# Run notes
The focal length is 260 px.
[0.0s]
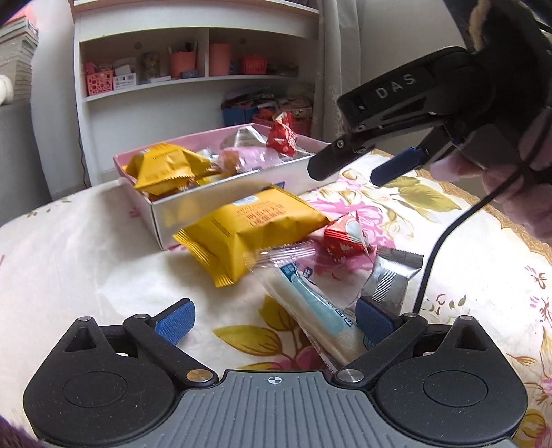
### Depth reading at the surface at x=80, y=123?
49.9 cm.

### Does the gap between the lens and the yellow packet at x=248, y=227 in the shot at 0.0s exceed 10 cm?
Yes.

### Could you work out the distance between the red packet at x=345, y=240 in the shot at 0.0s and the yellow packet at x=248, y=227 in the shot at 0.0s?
6.8 cm.

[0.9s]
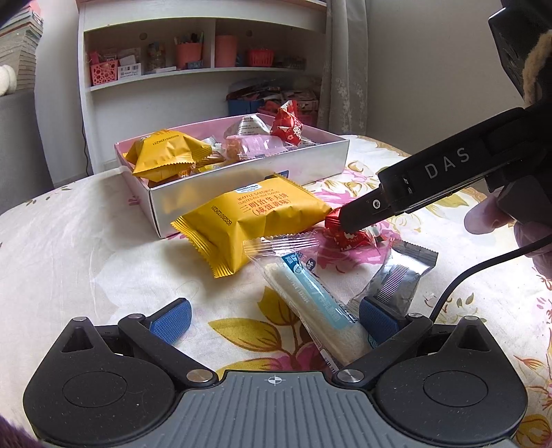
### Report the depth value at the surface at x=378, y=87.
84.5 cm.

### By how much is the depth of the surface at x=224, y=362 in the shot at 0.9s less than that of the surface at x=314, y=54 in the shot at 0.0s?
81.4 cm.

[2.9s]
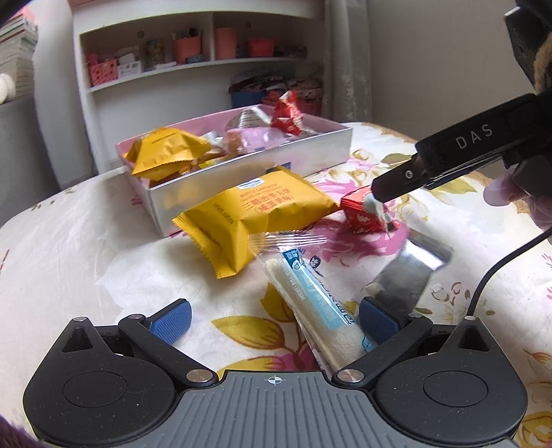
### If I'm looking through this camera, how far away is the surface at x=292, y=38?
97.6 cm.

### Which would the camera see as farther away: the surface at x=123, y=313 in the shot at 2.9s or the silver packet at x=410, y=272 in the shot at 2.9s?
The silver packet at x=410, y=272 in the shot at 2.9s.

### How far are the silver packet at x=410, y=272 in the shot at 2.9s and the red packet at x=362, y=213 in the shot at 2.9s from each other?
5.7 cm.

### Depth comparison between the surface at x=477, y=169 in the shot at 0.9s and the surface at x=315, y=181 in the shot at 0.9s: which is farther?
The surface at x=315, y=181 in the shot at 0.9s.

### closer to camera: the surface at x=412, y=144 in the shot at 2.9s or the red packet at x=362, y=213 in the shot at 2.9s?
The red packet at x=362, y=213 in the shot at 2.9s.

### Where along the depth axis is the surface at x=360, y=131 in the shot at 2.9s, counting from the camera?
44.1 cm.

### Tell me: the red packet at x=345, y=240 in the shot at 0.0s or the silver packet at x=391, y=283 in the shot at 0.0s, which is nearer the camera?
The silver packet.

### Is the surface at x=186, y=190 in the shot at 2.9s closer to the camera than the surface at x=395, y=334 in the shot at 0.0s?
No.

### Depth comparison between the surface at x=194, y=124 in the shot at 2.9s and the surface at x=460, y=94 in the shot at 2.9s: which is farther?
The surface at x=460, y=94 in the shot at 2.9s.

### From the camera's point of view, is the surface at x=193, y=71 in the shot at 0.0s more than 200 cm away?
No.

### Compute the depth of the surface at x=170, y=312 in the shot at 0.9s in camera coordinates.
11.4 cm.

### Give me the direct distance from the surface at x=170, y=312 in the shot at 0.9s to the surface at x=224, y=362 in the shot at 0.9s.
4.0 cm.

